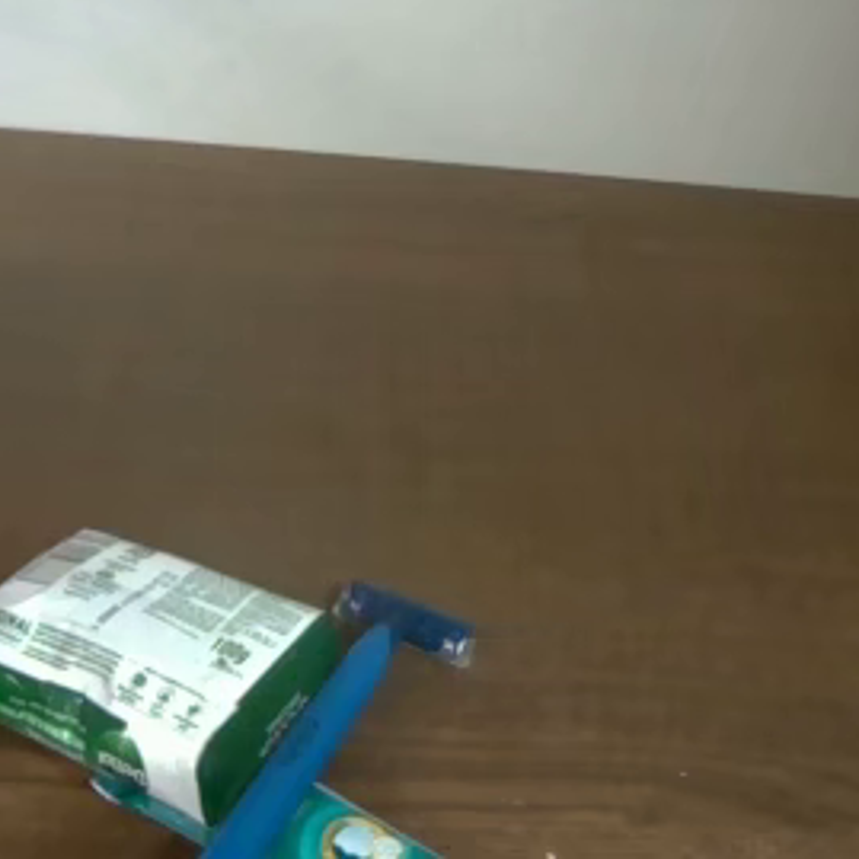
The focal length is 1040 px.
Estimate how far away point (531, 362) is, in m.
0.450
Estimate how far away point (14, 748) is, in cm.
26.2
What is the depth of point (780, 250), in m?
0.575
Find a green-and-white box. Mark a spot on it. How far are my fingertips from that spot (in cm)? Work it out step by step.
Where the fingertips would meet: pixel (464, 660), depth ≈ 9.5 cm
Green-and-white box: pixel (151, 665), depth ≈ 24.8 cm
Forward = object depth − fingertip depth = 24.8 − 9.5 = 15.3 cm
Right of the fingertips ≈ -7.5 cm
Down from the fingertips ≈ 5.8 cm
Total distance = √(forward² + right² + down²) = √(15.3² + (-7.5)² + 5.8²) = 18.0 cm
